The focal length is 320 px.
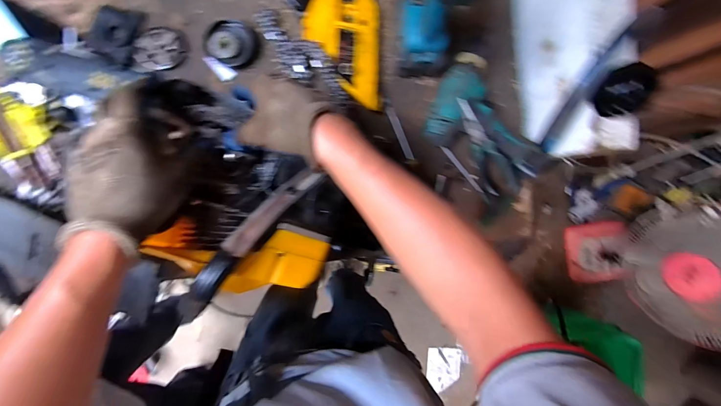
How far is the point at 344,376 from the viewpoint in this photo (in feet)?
1.16

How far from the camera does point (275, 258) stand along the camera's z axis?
359 millimetres

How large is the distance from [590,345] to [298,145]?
4.807 feet

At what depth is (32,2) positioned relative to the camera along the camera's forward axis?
28.86 inches

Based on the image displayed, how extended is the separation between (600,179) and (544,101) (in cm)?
108.5

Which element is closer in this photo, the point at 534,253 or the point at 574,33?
the point at 574,33

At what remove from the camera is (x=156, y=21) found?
1.662 ft

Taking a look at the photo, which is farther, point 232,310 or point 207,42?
point 232,310

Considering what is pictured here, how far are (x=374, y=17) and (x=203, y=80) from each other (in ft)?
0.97

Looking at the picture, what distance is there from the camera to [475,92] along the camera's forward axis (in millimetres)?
493

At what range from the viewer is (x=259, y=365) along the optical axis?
44.8 cm

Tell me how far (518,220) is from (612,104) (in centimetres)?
21.0

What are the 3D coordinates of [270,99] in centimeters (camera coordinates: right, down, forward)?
(-8.5, -9.8, 30.3)

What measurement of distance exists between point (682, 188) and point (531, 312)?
5.547 feet

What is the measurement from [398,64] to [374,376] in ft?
1.40

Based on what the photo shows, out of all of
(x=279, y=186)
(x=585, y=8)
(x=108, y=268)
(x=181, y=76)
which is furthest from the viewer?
(x=181, y=76)

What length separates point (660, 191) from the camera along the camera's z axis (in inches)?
53.78

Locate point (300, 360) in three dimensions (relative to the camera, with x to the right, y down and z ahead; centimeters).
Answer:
(-8.5, 22.0, 45.1)

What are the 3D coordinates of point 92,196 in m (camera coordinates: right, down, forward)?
(-0.218, -0.005, 0.262)

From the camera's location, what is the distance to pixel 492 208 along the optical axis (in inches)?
21.01

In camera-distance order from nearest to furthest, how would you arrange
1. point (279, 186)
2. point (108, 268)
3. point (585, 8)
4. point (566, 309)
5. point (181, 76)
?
point (108, 268)
point (279, 186)
point (585, 8)
point (181, 76)
point (566, 309)

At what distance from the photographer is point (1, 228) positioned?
0.52 meters
